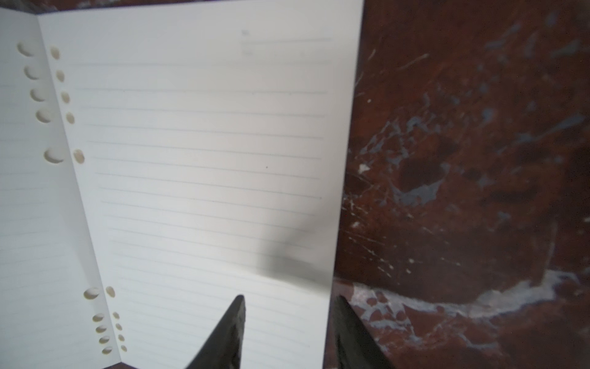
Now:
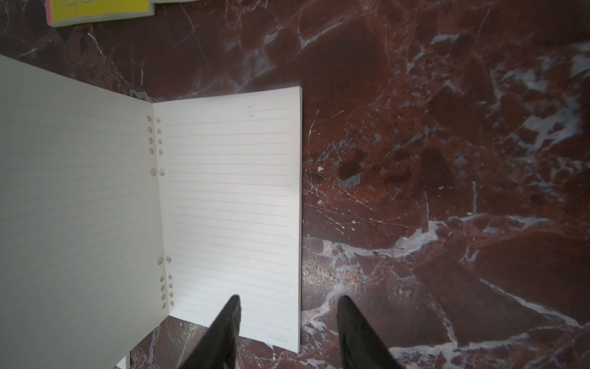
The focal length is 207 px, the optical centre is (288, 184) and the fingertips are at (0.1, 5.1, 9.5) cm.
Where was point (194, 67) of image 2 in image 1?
out of view
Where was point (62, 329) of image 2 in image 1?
out of view
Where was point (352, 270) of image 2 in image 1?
[397, 328]
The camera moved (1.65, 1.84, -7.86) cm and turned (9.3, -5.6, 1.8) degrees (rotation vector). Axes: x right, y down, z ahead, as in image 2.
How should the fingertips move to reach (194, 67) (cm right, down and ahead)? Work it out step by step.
Match in image 1: out of view, so can't triangulate
Depth ≈ 18.8 cm
Right of the camera ≈ -8.5 cm
Down from the camera ≈ -9.9 cm
Offset = (right, down, depth) − fingertips = (-8.5, -9.9, 18.8) − (0.1, 5.1, 9.5) = (-8.6, -15.0, 9.3) cm
Would the fingertips close on that exact spot? no
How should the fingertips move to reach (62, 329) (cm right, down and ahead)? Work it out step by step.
Match in image 1: out of view, so can't triangulate
Depth ≈ 13.8 cm
Right of the camera ≈ -15.1 cm
Down from the camera ≈ 9.0 cm
Offset = (right, down, depth) − fingertips = (-15.1, 9.0, 13.8) − (0.1, 5.1, 9.5) = (-15.2, 3.9, 4.3) cm
Would the fingertips close on that exact spot? no
